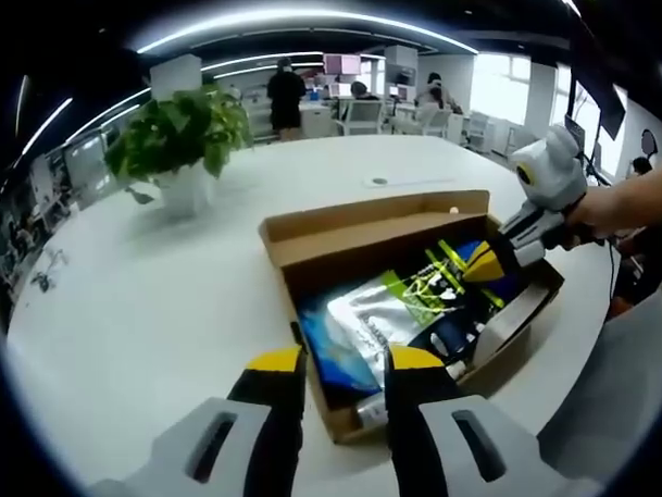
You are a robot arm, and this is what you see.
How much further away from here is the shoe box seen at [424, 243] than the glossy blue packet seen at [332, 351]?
5.9 cm
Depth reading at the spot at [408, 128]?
283.7 cm
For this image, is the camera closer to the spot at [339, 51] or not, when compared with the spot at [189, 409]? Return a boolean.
false
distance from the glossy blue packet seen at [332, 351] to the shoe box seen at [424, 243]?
15.9 cm
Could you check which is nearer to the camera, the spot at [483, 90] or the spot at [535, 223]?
the spot at [535, 223]
